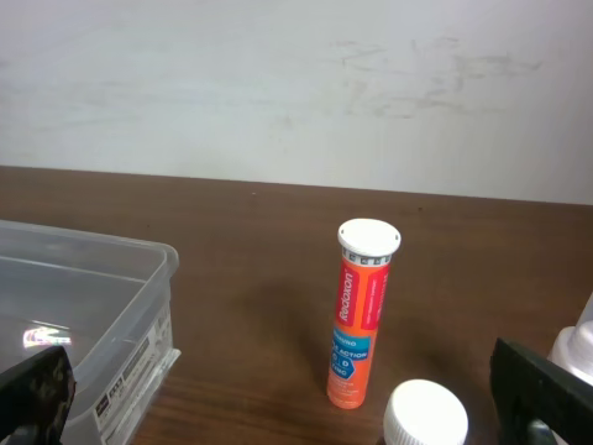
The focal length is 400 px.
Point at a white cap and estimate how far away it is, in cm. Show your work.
Position in the image: (424, 413)
Edge pixels: (386, 412), (465, 412)
Span in the image = 465 - 386 = 79 px
True span: about 3.0 cm
Distance = focal length * true span / span in the image = 400 * 3.0 / 79 = 15.2 cm
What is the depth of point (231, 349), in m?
0.33
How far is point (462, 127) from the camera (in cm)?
53.8
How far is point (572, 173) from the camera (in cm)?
54.2
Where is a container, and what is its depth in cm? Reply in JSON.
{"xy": [370, 239], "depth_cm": 22.0}
